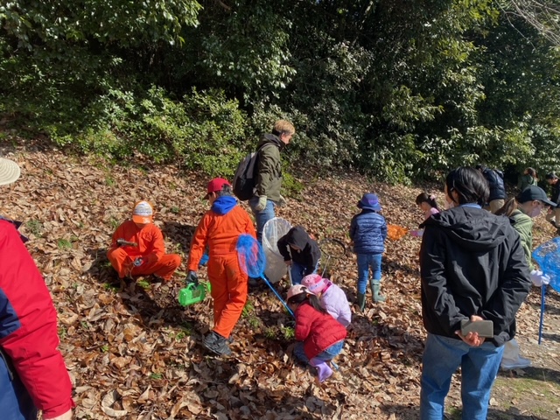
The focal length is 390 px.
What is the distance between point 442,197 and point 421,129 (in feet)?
10.3

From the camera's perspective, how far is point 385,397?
4355 mm

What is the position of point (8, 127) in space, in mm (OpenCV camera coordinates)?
(-5513, -1678, 7863)

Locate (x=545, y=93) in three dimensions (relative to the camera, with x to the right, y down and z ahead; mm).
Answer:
(11084, -4875, 16172)

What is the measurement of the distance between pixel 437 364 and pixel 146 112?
28.4 ft

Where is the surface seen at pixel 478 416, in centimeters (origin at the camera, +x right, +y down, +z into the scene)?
(148, 154, 289)

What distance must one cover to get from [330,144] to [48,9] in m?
7.95

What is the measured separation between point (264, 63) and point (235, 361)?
7847 millimetres

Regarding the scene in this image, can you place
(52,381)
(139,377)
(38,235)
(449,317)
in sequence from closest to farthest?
(52,381) → (449,317) → (139,377) → (38,235)

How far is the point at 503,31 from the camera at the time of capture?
16.4 meters

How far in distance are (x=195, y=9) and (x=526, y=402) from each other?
8433 millimetres

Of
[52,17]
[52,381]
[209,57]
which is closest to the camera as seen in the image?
[52,381]

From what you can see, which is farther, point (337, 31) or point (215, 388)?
point (337, 31)

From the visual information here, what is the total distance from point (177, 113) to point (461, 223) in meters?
8.18

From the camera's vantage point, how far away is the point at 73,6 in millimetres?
7309

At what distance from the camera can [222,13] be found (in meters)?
10.3

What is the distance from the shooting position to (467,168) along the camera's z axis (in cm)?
278

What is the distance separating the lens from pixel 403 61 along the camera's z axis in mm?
13328

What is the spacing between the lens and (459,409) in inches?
165

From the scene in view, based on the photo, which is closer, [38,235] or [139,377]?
[139,377]

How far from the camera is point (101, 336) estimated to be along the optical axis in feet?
14.2

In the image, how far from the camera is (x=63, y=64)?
27.8 feet
